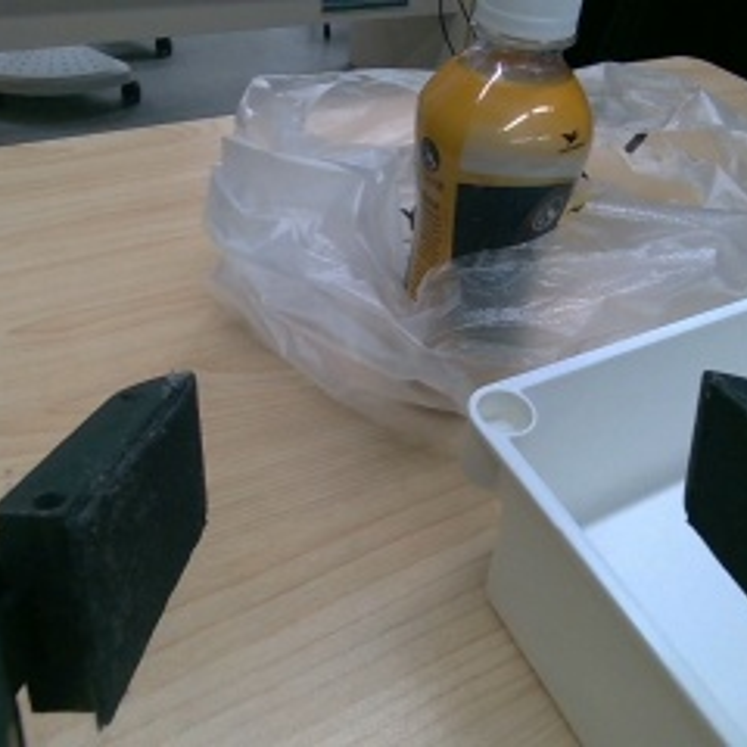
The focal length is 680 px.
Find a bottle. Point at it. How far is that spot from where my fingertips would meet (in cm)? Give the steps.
Where the fingertips would meet: at (434, 418), depth ~ 11.4 cm
Bottle: at (502, 138), depth ~ 20.4 cm
Ahead = object depth - fingertip depth = 20.4 - 11.4 = 9.0 cm
Right of the fingertips ~ 2.8 cm
Down from the fingertips ~ -7.9 cm
Straight-line distance = sqrt(ahead**2 + right**2 + down**2) = sqrt(9.0**2 + 2.8**2 + (-7.9)**2) = 12.3 cm
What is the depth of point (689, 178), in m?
0.367
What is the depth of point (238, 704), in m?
0.201
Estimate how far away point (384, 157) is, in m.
0.319
